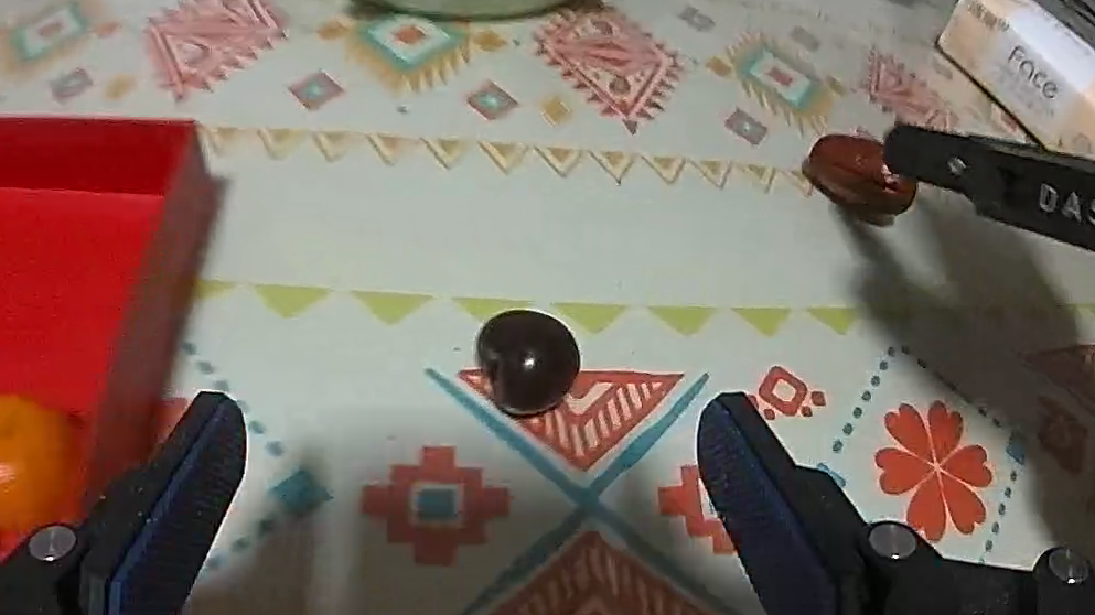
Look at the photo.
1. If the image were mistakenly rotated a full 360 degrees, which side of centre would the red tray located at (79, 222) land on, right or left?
left
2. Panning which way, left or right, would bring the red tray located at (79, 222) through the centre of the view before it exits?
left
